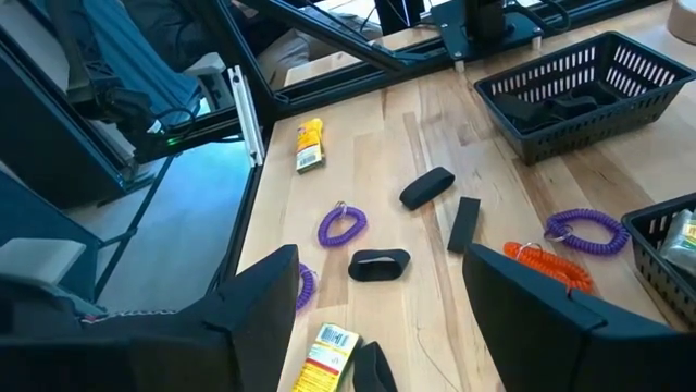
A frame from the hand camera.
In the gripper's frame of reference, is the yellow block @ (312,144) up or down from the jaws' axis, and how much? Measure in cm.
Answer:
Down by 5.0 cm.
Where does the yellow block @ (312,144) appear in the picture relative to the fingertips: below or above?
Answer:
Above.
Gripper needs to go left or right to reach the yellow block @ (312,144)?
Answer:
Left.
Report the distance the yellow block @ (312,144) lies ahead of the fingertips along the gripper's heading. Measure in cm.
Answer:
38.4 cm.
